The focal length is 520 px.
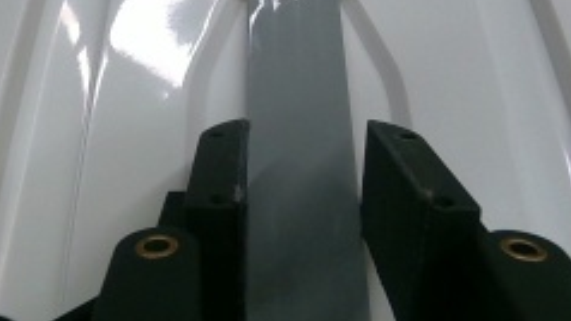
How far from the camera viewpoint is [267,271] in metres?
0.099

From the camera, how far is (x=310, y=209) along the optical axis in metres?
0.106

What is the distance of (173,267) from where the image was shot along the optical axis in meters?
0.065

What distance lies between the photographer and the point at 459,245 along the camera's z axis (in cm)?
7.5

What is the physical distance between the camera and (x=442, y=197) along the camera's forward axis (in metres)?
0.075

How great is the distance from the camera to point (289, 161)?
0.112 m
